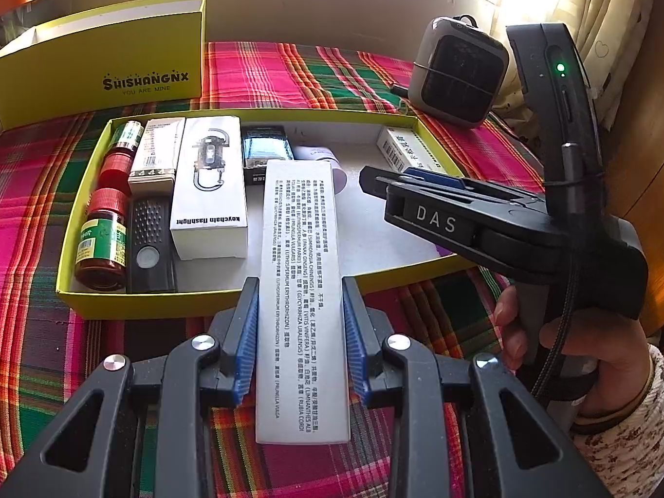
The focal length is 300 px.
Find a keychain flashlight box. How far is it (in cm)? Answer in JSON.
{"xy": [207, 202], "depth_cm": 15.8}
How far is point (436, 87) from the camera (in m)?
0.319
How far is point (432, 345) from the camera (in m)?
0.156
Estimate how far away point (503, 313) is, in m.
0.114
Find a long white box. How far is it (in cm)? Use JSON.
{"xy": [302, 397], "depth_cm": 8.6}
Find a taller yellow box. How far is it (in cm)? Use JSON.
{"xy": [132, 52], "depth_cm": 22.7}
